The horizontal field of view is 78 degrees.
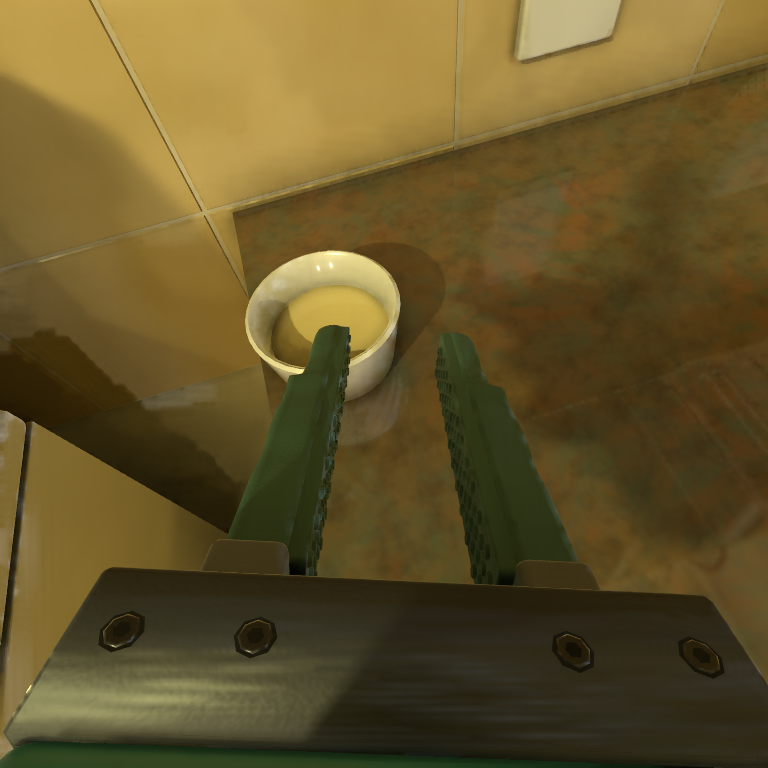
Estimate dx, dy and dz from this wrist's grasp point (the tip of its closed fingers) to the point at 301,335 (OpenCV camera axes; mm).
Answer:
(-51, -16, 102)

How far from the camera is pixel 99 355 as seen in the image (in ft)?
1.49

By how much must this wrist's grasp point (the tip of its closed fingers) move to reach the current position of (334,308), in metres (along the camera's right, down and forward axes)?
(-0.033, -0.033, 0.109)

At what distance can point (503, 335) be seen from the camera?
28.4 cm

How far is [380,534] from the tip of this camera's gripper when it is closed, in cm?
10.8

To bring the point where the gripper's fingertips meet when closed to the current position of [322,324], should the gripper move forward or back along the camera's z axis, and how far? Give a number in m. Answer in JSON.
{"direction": "forward", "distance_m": 0.104}

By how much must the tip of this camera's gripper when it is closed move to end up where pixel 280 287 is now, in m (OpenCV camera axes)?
(-0.064, -0.044, 0.104)

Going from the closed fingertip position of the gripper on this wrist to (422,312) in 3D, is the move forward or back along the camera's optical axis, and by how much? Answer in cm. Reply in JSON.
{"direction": "forward", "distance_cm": 13.1}

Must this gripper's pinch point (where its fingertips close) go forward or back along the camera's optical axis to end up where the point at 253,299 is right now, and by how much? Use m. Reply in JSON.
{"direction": "forward", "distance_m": 0.089}

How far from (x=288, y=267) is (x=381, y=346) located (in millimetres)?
79

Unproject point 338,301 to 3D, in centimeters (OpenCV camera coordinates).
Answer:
(-2.7, -4.9, 27.9)

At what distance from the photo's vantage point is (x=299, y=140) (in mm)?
336

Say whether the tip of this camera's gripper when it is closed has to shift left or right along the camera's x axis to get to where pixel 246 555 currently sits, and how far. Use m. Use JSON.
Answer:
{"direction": "left", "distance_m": 0.025}

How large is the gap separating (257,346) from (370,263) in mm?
78

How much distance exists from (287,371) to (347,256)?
80 millimetres

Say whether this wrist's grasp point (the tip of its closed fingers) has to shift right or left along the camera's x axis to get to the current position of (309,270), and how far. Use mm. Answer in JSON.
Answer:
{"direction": "left", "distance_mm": 47}

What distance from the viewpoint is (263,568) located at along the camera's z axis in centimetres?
7.1

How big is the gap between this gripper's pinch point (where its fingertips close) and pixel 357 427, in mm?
104

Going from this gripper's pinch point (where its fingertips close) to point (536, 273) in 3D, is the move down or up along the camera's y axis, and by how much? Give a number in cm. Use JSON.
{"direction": "up", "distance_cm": 6.0}

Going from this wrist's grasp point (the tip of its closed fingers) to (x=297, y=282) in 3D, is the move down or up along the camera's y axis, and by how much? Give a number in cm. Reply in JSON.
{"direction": "up", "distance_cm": 4.8}
